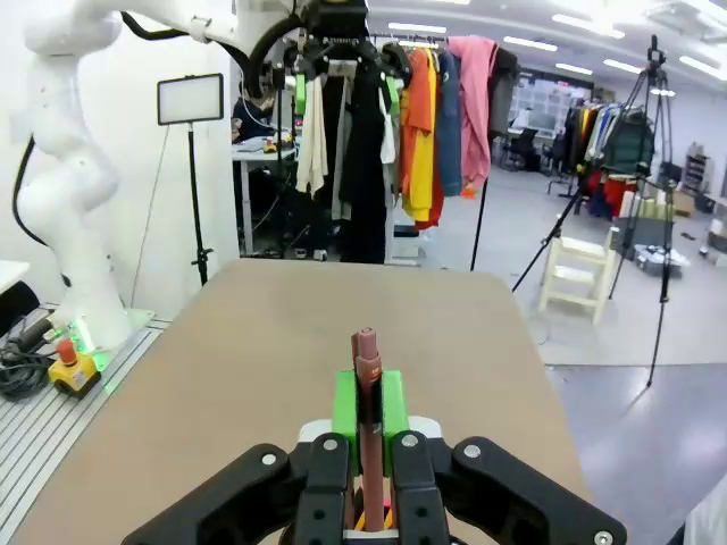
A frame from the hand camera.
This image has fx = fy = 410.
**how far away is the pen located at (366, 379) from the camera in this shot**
0.137 m

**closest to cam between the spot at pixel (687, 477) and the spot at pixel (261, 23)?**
the spot at pixel (261, 23)

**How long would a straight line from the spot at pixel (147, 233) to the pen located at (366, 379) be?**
1.841 m

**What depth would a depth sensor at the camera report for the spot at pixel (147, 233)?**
1.675 m

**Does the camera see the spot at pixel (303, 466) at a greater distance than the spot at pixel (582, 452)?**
no

